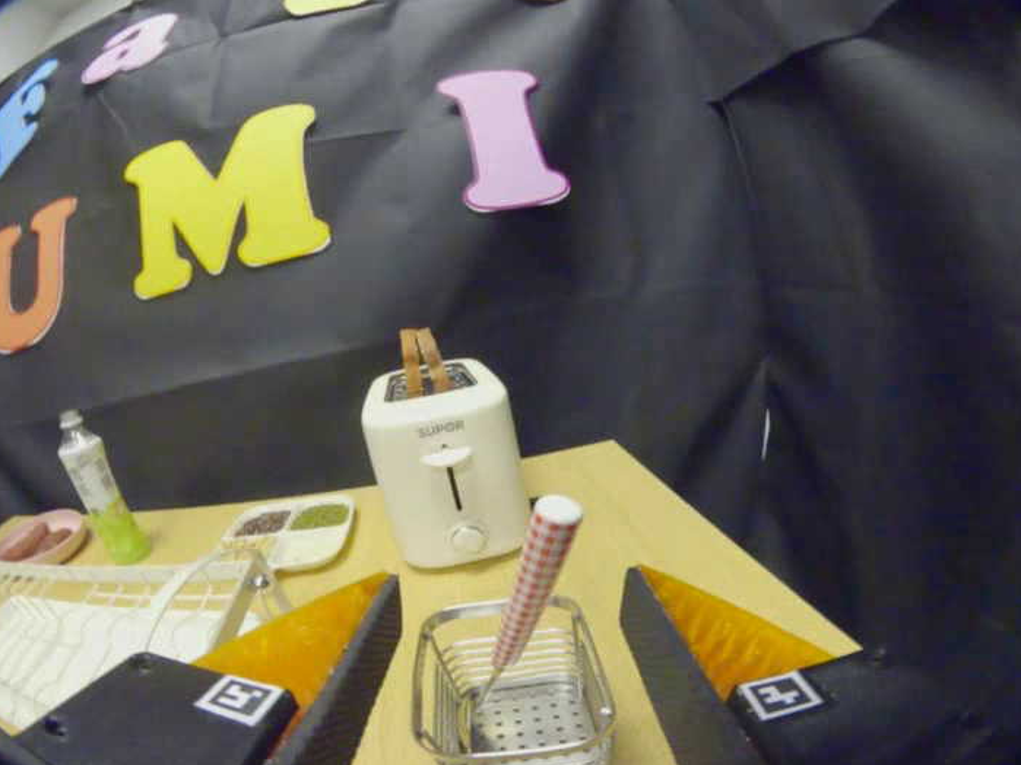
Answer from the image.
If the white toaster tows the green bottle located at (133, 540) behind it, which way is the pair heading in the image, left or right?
Right.
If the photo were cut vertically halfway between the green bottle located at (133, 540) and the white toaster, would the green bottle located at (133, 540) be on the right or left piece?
Left.
